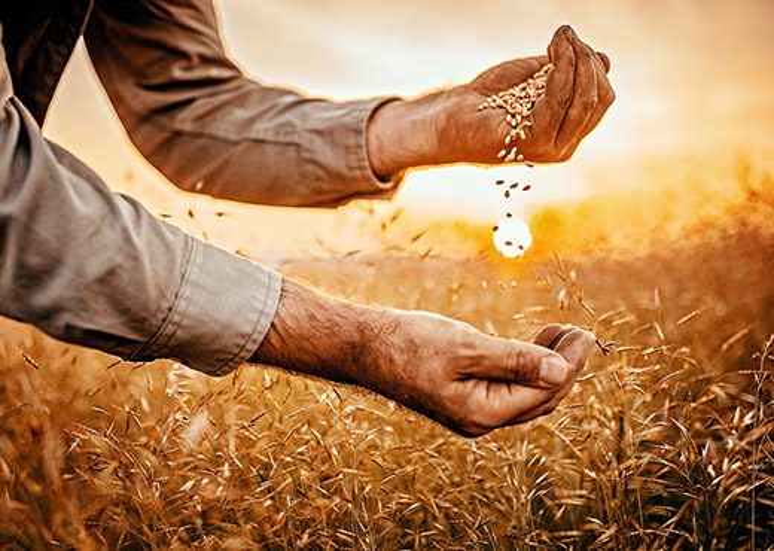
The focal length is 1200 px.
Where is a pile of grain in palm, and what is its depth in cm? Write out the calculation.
Pixel: (518, 110)
Edge pixels: (502, 158), (545, 64)
Size in the image = sqrt((545 - 502)**2 + (158 - 64)**2) = 103 px
Actual size ~ 9.0 cm
Distance = focal length * actual size / size in the image = 1200 * 9.0 / 103 = 104.9 cm
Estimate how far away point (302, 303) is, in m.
0.878
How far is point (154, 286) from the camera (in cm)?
83.3
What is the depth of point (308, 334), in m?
0.869
